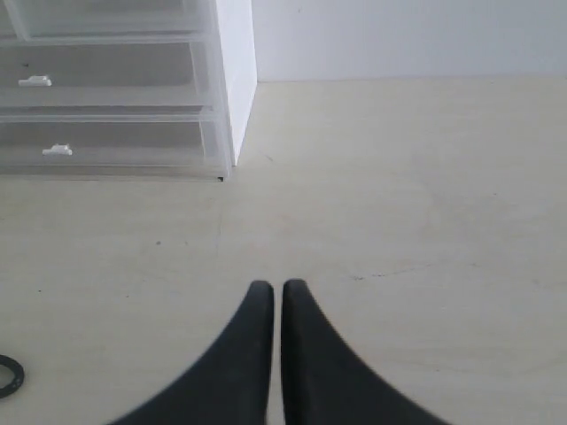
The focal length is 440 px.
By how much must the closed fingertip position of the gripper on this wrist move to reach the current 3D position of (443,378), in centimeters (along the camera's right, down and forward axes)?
(10.2, 8.4, 15.6)

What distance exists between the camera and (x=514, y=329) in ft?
0.991

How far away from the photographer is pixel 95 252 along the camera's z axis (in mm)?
384

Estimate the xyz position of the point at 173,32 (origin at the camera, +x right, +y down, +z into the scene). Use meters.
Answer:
(-0.096, -0.143, 0.387)

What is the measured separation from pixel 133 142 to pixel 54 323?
0.639 feet

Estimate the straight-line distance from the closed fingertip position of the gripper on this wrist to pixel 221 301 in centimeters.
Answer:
22.4

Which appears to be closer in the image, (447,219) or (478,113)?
(447,219)

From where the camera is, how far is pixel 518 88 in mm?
606

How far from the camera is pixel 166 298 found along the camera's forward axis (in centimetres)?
33.8

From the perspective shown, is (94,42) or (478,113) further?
(478,113)

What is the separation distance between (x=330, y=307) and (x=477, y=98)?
40.4 centimetres

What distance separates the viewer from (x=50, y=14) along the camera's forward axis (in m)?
0.389

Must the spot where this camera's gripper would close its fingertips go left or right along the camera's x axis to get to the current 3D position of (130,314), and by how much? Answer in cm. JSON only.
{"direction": "left", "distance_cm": 11.2}

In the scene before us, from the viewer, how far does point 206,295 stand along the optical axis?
1.112 feet

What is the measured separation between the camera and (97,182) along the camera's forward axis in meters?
0.469

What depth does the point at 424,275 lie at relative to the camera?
1.129 ft

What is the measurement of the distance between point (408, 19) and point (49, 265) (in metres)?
0.519

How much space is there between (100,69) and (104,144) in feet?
0.265

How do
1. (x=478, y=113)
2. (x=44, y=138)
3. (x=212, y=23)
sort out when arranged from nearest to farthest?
(x=212, y=23) < (x=44, y=138) < (x=478, y=113)

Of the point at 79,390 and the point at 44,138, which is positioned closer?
the point at 79,390

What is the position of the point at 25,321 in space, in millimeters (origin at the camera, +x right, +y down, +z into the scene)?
(-191, 95, 328)

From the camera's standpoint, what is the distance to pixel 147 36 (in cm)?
38.4

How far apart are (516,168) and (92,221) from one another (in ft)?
1.400

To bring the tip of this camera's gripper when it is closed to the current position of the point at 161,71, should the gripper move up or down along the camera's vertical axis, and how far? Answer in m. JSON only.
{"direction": "up", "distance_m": 0.147}

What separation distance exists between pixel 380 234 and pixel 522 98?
34.3 cm

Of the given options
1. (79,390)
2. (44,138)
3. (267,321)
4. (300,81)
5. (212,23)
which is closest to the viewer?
(267,321)

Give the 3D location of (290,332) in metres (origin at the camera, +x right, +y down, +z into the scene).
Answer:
(0.002, 0.028, 0.089)
